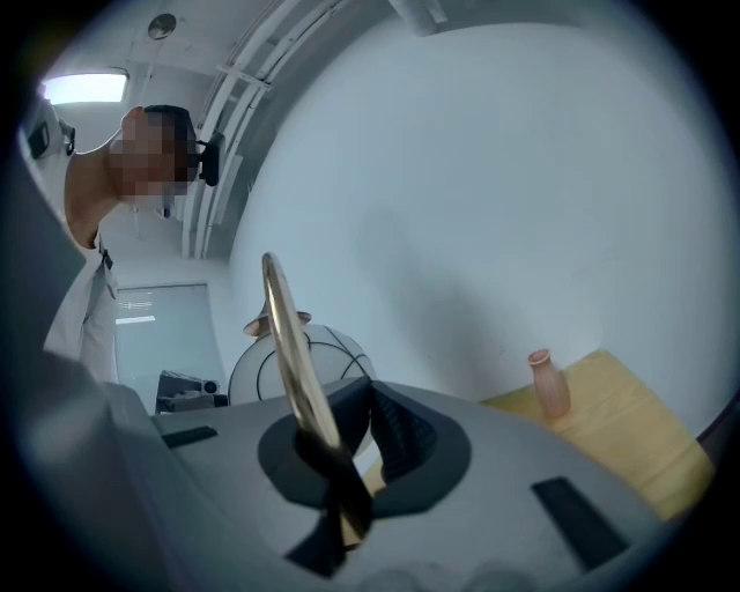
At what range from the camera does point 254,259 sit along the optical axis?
1.169m

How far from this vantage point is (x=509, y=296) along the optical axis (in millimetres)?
344

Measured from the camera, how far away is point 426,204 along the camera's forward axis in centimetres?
44.4

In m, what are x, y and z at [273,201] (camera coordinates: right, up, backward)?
(-0.638, 0.588, -0.968)

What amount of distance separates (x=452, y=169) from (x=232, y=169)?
1.824m

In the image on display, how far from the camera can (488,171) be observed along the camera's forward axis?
13.26 inches

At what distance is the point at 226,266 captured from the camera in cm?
177.6

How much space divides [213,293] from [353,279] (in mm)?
1973

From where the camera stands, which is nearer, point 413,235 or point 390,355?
point 413,235

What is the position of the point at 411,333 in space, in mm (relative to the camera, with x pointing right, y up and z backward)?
(115, -121, -500)

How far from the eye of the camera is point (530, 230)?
0.991ft

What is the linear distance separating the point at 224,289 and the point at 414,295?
2177mm

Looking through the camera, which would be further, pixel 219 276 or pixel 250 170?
pixel 219 276

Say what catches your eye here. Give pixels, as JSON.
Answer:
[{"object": "vase", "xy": [549, 385]}]

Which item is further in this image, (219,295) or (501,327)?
(219,295)

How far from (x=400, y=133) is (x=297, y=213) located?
23.42 inches

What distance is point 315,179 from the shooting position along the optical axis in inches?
28.08

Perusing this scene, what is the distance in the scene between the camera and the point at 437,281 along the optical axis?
446 mm
